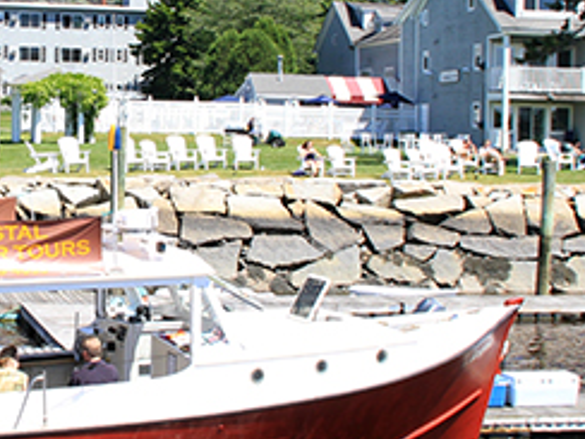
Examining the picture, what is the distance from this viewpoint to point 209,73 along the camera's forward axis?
6261cm

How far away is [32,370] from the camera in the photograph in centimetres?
1245

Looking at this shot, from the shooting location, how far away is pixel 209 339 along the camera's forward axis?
11321 mm

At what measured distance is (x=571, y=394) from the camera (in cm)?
1555

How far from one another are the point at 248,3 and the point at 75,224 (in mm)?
60892

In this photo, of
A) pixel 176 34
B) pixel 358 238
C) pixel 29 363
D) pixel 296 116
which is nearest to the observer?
pixel 29 363

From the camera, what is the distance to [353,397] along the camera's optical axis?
466 inches

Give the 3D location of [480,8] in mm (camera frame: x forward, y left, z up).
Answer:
(46659, -7097, 8155)

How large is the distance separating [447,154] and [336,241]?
6398 mm

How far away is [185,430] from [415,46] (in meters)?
43.9

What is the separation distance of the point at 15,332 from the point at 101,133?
2444cm

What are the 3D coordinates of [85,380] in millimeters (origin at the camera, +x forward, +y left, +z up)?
(10864, 1928, -1508)

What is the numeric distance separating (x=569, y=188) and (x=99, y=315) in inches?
820

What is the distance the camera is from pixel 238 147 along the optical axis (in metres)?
31.9

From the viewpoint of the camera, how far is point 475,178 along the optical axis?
32.4m

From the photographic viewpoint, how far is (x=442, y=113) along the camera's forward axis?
49949 millimetres

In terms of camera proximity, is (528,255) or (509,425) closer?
(509,425)

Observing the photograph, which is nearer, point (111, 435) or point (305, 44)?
point (111, 435)

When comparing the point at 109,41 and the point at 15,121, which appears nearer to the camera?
the point at 15,121

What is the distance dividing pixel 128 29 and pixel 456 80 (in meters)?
31.5

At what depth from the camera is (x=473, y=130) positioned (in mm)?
46514

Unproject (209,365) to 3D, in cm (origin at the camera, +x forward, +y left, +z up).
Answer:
(1100, 78, -136)

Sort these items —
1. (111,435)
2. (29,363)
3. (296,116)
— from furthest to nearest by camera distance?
(296,116) > (29,363) > (111,435)
